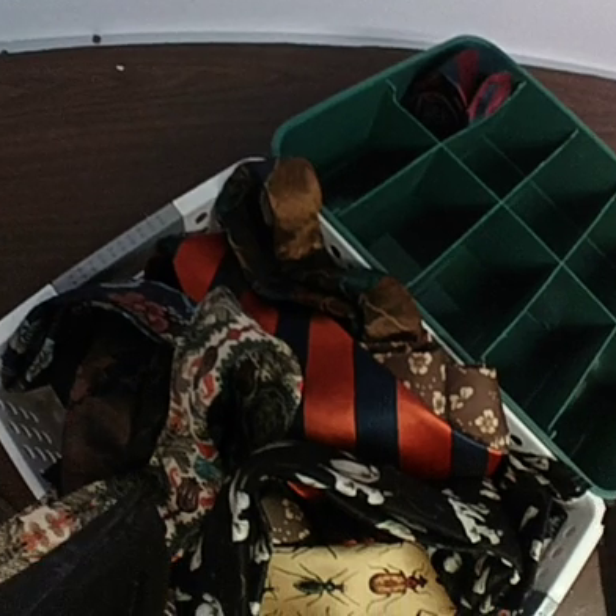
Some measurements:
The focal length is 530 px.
<question>Someone wants to drag the white basket seen at (25, 420) to the green compartment tray seen at (549, 269). Do they drag it right or left in the picture?</question>
<answer>Right</answer>
<question>Answer up or down. In the frame, which way is the green compartment tray seen at (549, 269) from the white basket seen at (25, 420)?</question>
<answer>Up</answer>
<question>Looking at the white basket seen at (25, 420), would the green compartment tray seen at (549, 269) have to come closer to the camera or go farther from it to end up there?</question>
<answer>Closer</answer>
